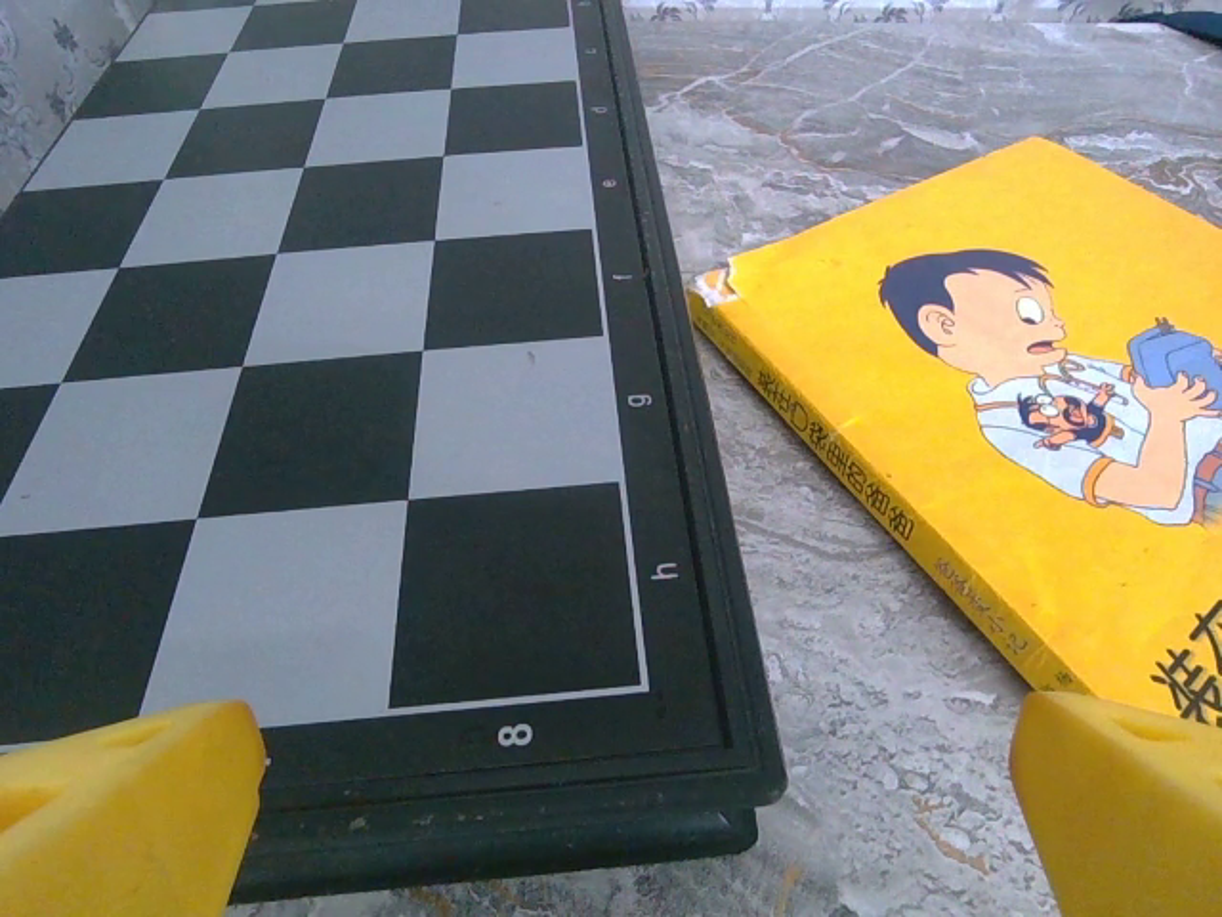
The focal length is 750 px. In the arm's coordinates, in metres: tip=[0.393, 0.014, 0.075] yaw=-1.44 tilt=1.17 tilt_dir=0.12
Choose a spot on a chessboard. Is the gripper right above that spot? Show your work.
Chessboard: at (325, 344)
Where the gripper would land: (619, 786)
Offset right in the picture ≈ -0.064 m
Offset up in the picture ≈ 0.089 m
Picture right, in the arm's axes = (cos(yaw), sin(yaw)) = (cos(-1.44), sin(-1.44)) = (0.130, -0.991)
Picture up, in the arm's axes = (-sin(yaw), cos(yaw)) = (0.991, 0.130)
Move = offset right * picture right + offset up * picture up = -0.064 * (0.130, -0.991) + 0.089 * (0.991, 0.130) = (0.080, 0.075) m
Target = tip + move = (0.393, 0.014) + (0.080, 0.075) = (0.473, 0.089) m
Distance to move = sqrt(0.080^2 + 0.075^2) = 0.110 m
Lined up (within 0.02 m)? 0.110 >= 0.02, so no
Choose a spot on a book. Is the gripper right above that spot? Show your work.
Book: at (993, 363)
Where the gripper would land: (619, 786)
Offset right in the picture ≈ 0.094 m
Offset up in the picture ≈ 0.106 m
Picture right, in the arm's axes = (cos(yaw), sin(yaw)) = (cos(-1.44), sin(-1.44)) = (0.130, -0.991)
Picture up, in the arm's axes = (-sin(yaw), cos(yaw)) = (0.991, 0.130)
Move = offset right * picture right + offset up * picture up = 0.094 * (0.130, -0.991) + 0.106 * (0.991, 0.130) = (0.117, -0.079) m
Target = tip + move = (0.393, 0.014) + (0.117, -0.079) = (0.510, -0.065) m
Distance to move = sqrt(0.117^2 + (-0.079)^2) = 0.141 m
Lined up (within 0.02 m)? 0.141 >= 0.02, so no
